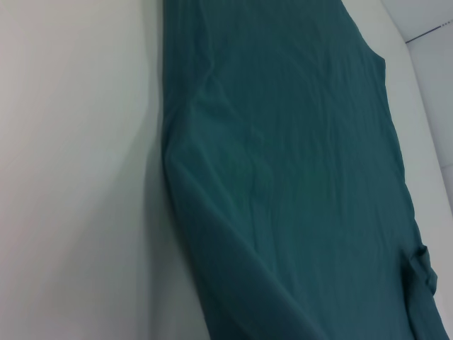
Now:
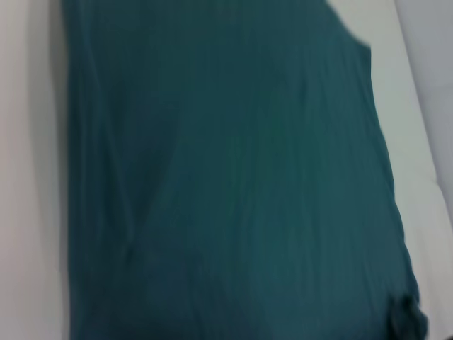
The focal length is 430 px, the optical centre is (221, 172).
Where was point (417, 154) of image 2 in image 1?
[440, 214]
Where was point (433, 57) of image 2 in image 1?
[452, 125]
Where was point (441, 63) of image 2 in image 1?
out of view
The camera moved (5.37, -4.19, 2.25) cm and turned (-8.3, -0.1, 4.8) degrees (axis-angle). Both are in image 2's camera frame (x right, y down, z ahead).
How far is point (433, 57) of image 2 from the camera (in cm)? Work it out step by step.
Same point in image 1: (452, 125)
Lens distortion: small
Without the rotation = (452, 125) rotated by (8.3, 0.1, -4.8) degrees = (452, 40)
Shift in x = 452 - 433 = 19 px
Pixels from centre = 452 - 221 = 231 px
Depth = (focal length * move right - pixels from centre * move ahead) / shift = (430 * 5.37 - 231 * 2.25) / 19 = (2309.1 - 519.75) / 19 = 1789.35 / 19 = 94.2 cm
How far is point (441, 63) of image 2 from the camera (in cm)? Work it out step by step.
Same point in image 1: out of view, so can't triangulate
Depth by eye: about 92.4 cm
